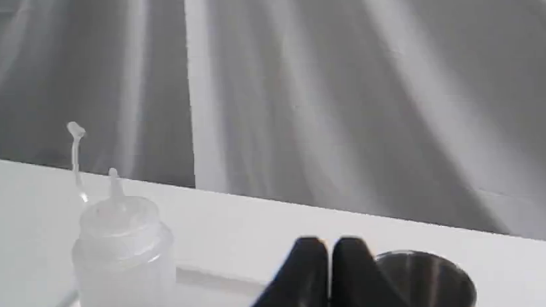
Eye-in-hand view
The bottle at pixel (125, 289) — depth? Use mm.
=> 431
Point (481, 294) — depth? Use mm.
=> 616
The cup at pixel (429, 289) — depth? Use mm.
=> 451
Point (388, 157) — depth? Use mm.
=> 1083
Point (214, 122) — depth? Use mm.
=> 1174
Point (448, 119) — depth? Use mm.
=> 1015
